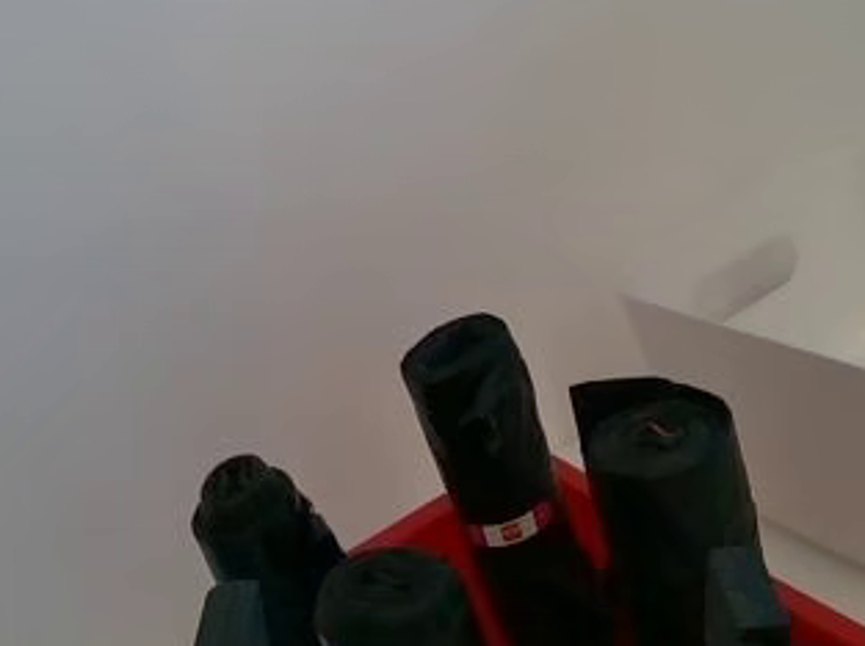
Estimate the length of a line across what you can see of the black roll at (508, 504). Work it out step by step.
True size ≈ 3.8 cm
Edge pixels: (465, 521), (556, 487)
Size in pixels = sqrt((556 - 465)^2 + (521 - 487)^2) = 97 px
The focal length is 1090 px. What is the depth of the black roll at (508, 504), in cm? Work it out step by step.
Distance from the camera = focal length * true size / size in pixels = 1090 * 3.8 / 97 = 42.7 cm
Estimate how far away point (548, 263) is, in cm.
61.1
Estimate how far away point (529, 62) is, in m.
0.580
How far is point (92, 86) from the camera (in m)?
0.475
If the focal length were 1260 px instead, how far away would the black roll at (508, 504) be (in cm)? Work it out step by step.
Distance from the camera = focal length * true size / size in pixels = 1260 * 3.8 / 97 = 49.4 cm
